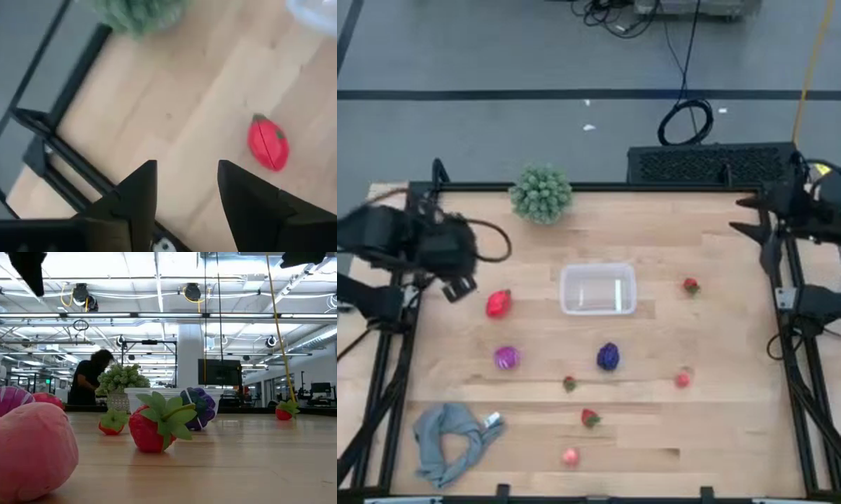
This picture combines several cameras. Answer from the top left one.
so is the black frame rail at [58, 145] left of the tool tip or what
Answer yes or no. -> Yes
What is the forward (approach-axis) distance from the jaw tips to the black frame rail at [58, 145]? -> I'd say 285 millimeters.
